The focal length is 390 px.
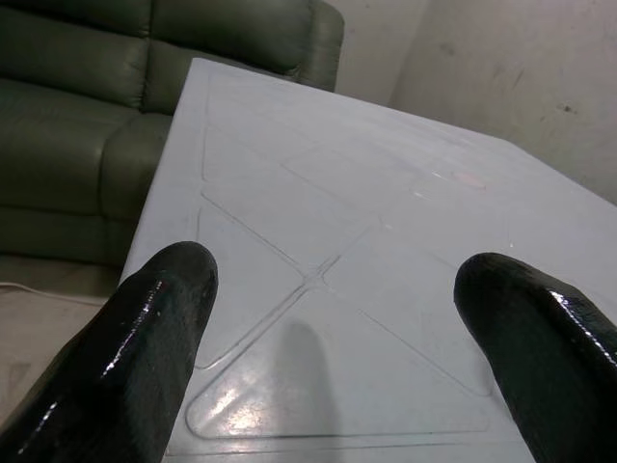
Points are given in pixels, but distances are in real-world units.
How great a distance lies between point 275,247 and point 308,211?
0.07 meters

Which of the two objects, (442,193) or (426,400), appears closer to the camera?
(426,400)

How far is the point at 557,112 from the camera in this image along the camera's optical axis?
3.308 feet

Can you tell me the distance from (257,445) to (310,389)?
1.33 inches

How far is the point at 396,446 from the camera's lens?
0.15 metres

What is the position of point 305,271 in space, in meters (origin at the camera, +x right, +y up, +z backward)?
(-0.005, -0.024, -0.231)

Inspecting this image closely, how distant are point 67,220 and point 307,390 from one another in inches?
40.73

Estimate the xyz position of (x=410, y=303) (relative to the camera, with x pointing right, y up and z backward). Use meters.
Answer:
(0.058, -0.044, -0.235)

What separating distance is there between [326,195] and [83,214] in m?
0.86

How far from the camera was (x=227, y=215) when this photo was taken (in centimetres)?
26.2

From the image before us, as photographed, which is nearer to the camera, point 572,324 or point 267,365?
point 572,324

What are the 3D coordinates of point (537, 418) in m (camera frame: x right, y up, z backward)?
(0.041, -0.035, -0.072)

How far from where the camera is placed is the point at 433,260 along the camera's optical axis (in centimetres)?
29.3

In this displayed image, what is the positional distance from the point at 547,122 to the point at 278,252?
1064mm

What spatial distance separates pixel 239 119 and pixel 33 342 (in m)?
0.81

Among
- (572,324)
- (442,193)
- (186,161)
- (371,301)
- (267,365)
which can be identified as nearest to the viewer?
(572,324)

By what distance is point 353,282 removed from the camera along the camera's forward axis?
23.7 centimetres

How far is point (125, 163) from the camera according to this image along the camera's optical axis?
92.0 cm

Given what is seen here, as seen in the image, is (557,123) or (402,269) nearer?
(402,269)

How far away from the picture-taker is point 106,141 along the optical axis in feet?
3.07

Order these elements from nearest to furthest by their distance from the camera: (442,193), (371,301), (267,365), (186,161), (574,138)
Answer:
(267,365)
(371,301)
(186,161)
(442,193)
(574,138)

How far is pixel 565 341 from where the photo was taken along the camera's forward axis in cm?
6.6

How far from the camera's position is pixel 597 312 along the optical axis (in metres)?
0.07
